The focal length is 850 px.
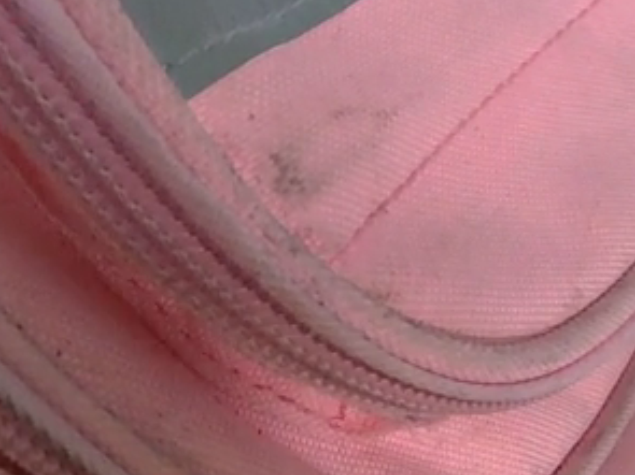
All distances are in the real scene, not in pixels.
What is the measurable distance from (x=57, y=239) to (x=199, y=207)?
13mm

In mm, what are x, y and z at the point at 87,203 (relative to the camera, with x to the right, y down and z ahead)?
(-18, -3, 68)

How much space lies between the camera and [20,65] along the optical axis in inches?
2.47

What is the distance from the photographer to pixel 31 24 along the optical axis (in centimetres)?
6.2

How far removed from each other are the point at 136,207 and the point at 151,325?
0.012 m

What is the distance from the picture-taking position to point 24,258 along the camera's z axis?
0.223 feet

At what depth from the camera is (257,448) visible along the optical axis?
0.259 ft

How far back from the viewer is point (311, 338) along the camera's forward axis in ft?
0.253

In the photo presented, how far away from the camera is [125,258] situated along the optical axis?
71 mm

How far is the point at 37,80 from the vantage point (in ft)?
0.207

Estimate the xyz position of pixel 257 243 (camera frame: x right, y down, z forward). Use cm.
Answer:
(-0.5, 0.1, 7.2)

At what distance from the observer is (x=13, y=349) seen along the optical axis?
6.6 centimetres

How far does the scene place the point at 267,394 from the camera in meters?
0.081

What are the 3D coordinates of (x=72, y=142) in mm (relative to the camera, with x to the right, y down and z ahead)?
(-19, -7, 65)
